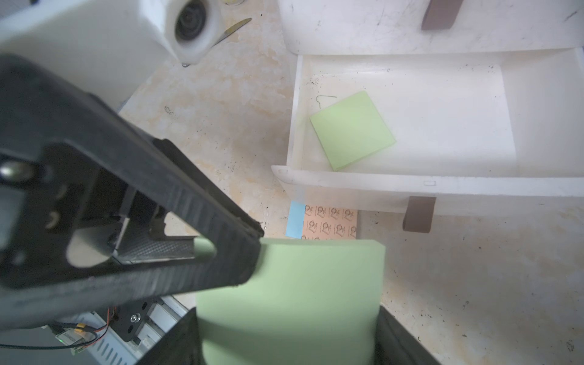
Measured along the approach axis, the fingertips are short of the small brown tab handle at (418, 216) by 0.09 meters.
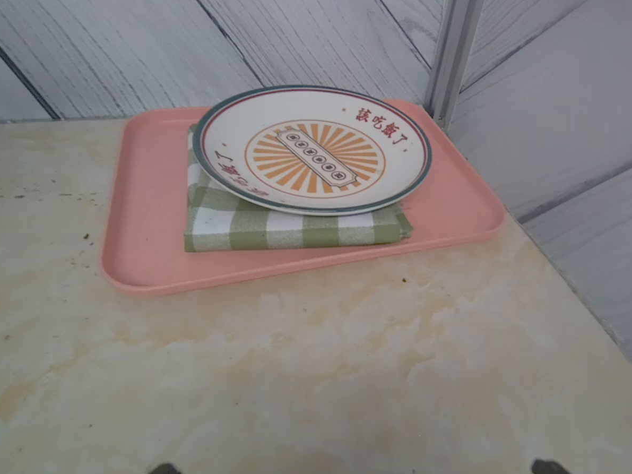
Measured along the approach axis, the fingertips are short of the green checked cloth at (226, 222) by 0.16 meters.
